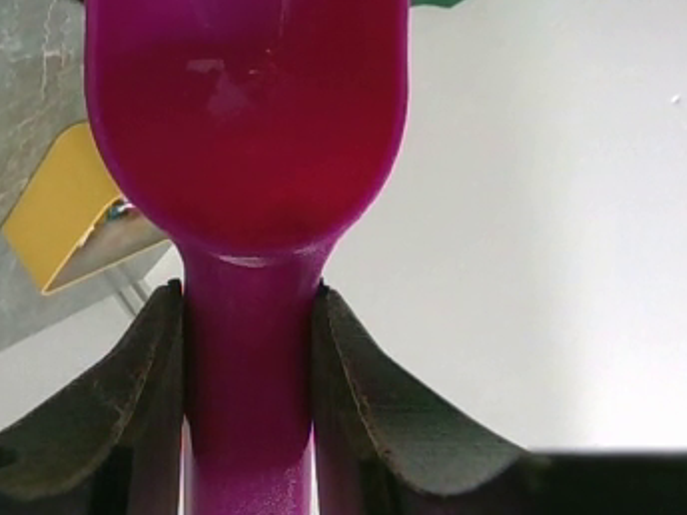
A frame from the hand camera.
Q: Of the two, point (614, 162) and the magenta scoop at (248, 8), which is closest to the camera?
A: The magenta scoop at (248, 8), by the look of it.
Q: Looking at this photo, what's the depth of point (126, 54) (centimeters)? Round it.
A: Looks like 11 centimeters.
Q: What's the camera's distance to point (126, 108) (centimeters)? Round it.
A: 11 centimeters, roughly.
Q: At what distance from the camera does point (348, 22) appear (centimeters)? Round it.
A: About 11 centimeters from the camera.
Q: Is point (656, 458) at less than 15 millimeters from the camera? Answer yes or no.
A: No
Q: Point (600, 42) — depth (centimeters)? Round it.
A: I'd say 55 centimeters.
